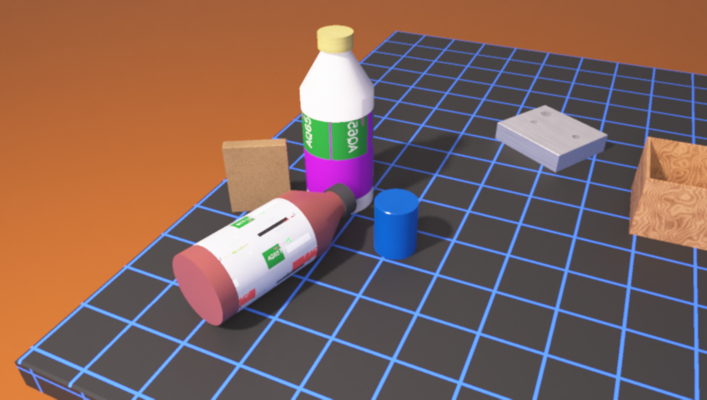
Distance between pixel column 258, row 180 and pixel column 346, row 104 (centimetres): 11.4
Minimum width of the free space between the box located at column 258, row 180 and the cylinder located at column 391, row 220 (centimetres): 9.2
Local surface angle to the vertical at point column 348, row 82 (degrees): 31
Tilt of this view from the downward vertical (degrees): 55
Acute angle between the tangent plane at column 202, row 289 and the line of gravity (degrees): 0
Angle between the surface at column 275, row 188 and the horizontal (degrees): 90
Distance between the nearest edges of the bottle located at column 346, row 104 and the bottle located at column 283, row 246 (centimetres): 0.5
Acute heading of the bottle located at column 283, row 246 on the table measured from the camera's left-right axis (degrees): 48
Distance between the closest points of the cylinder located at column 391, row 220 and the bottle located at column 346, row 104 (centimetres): 4.2
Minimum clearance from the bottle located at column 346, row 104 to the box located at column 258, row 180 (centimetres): 1.5
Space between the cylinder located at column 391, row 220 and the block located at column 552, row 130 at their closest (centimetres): 19.0
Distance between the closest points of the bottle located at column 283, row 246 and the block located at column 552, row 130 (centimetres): 22.5
